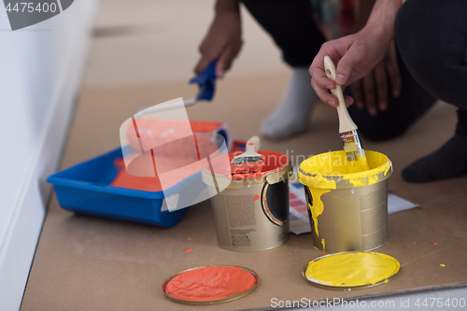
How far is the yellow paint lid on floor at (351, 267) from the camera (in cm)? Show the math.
Edge pixels: (302, 270), (399, 269)
Physical span ≈ 11.3 cm
Span in the image = √((399 − 302)² + (270 − 269)²) = 97 px
Focal length ≈ 1250 px
Distance = focal length × physical span / span in the image = 1250 × 11.3 / 97 = 145.6 cm
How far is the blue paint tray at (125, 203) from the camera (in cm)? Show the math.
Edge pixels: (53, 187), (185, 209)
Physical span ≈ 17.5 cm
Span in the image = √((185 − 53)² + (209 − 187)²) = 134 px
Distance = focal length × physical span / span in the image = 1250 × 17.5 / 134 = 163.2 cm
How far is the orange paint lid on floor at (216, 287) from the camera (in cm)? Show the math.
Edge pixels: (162, 285), (256, 285)
Physical span ≈ 11.1 cm
Span in the image = 256 − 162 = 94 px
Distance = focal length × physical span / span in the image = 1250 × 11.1 / 94 = 147.6 cm
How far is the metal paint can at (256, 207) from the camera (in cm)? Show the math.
Edge pixels: (258, 150), (258, 251)
Physical span ≈ 12.4 cm
Span in the image = 251 − 150 = 101 px
Distance = focal length × physical span / span in the image = 1250 × 12.4 / 101 = 153.5 cm
